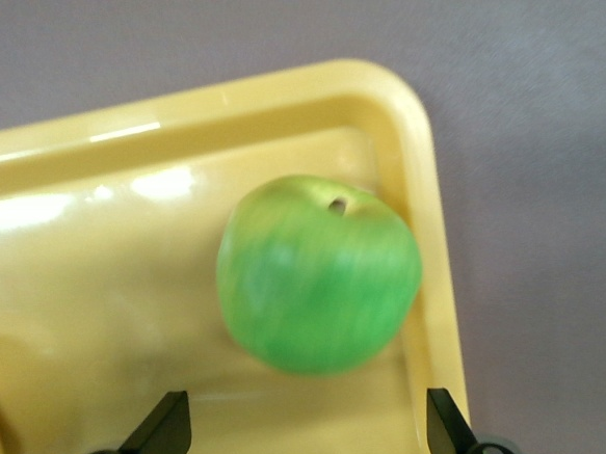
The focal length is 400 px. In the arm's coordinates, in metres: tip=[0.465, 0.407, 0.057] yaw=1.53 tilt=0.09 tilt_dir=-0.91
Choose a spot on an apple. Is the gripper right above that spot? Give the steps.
Apple: at (316, 272)
Going straight down, the gripper lands at: (321, 344)
Error right in the image ≈ 0.006 m
Error up in the image ≈ 0.057 m
Image right, in the arm's axes = (cos(yaw), sin(yaw)) = (cos(1.53), sin(1.53)) = (0.041, 0.999)
Image up, in the arm's axes = (-sin(yaw), cos(yaw)) = (-0.999, 0.041)
Move = error right · image right + error up · image up = 0.006 · (0.041, 0.999) + 0.057 · (-0.999, 0.041) = (-0.057, 0.008) m
New position = tip + move = (0.465, 0.407) + (-0.057, 0.008) = (0.408, 0.415) m
Distance to move = √((-0.057)² + 0.008²) = 0.058 m
Lined up (within 0.02 m)? 0.058 ≥ 0.02, so no
